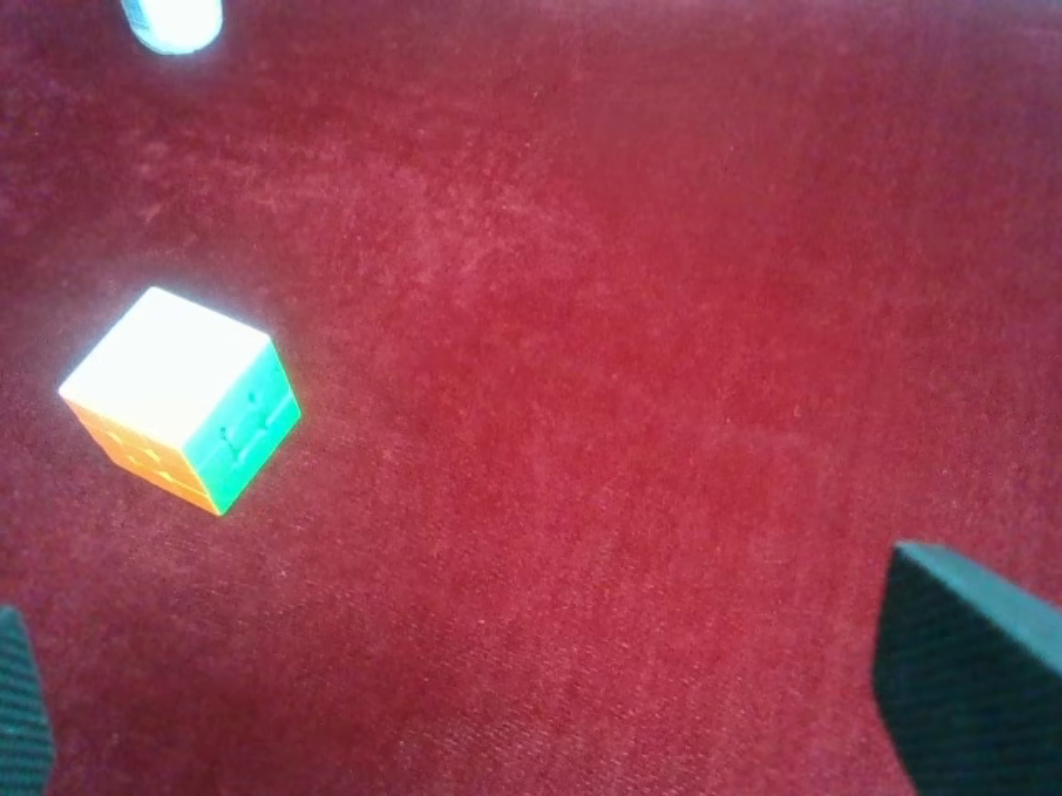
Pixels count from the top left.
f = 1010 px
1. Can the hand, opened 4 centimetres, get around the cube?
no
2. If I'm looking through this camera, how far away is the cube?
about 37 centimetres
